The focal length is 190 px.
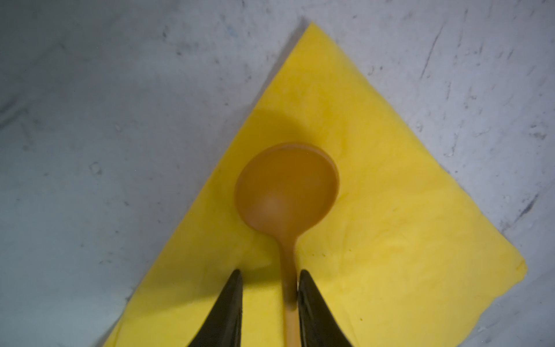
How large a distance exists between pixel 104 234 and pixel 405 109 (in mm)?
140

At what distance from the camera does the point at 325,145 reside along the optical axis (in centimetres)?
8.4

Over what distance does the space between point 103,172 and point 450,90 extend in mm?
152

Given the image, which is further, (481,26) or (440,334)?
(440,334)

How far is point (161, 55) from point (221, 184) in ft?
0.159

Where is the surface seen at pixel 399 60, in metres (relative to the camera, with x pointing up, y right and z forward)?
(0.043, 0.054, 0.082)

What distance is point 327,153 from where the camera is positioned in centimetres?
8.5

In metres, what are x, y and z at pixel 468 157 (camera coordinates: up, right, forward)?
(0.007, 0.102, 0.101)

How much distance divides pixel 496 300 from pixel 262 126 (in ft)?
0.659

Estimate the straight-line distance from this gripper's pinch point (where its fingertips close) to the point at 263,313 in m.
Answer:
0.021

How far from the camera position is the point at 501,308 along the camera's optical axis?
141 millimetres

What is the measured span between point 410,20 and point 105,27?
0.368 ft

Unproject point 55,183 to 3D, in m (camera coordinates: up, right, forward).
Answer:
(-0.004, -0.081, 0.073)

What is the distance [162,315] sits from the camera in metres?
0.092

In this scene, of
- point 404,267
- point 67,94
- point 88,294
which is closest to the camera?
point 67,94

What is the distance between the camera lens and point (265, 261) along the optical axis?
0.094 metres

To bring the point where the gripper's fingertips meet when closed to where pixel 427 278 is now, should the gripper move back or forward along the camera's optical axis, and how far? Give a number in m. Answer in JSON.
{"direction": "forward", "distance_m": 0.021}

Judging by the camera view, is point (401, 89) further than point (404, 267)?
No

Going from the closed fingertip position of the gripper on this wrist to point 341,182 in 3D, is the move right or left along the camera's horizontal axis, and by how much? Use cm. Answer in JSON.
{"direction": "right", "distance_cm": 3.3}

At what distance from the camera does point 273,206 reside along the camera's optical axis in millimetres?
79

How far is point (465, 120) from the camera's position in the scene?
9.5 centimetres

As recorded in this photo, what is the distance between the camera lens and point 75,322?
0.089 m

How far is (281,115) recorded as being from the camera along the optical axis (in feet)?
0.255

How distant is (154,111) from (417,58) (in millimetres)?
109

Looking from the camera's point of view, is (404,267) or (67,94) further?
(404,267)

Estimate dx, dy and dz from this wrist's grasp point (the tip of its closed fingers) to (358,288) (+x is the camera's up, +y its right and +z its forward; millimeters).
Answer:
(-10, 49, 14)

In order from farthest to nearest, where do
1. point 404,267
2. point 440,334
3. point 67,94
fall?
point 440,334, point 404,267, point 67,94
